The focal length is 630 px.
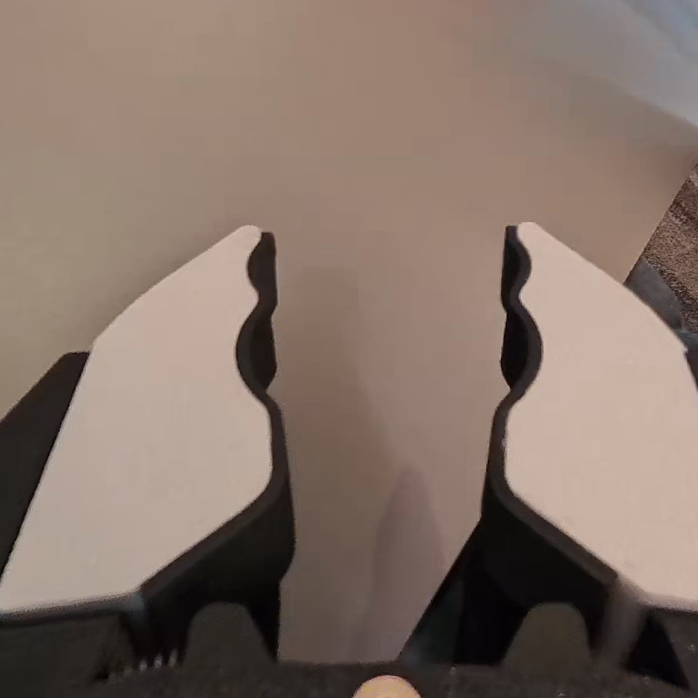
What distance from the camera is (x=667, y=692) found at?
0.171 feet

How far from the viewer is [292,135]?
0.219 metres

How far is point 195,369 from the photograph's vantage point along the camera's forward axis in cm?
9.1

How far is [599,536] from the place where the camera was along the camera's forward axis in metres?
0.068

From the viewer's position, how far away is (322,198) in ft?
0.702

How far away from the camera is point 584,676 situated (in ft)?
0.177

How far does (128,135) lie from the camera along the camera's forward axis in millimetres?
193
